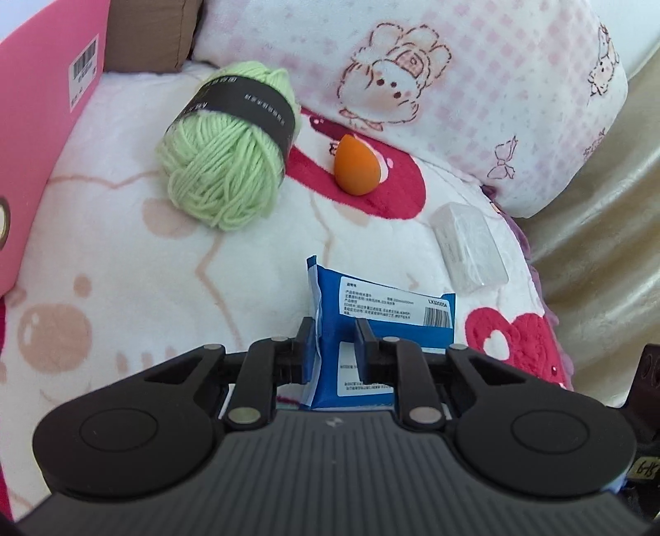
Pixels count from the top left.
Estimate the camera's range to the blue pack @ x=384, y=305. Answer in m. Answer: 0.170 metres.
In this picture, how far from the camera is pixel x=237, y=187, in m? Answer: 0.146 metres.
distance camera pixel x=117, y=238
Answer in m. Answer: 0.142 metres.
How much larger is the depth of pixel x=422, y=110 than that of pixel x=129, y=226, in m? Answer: 0.153 metres.
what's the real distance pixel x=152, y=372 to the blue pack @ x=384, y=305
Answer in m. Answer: 0.127 metres.
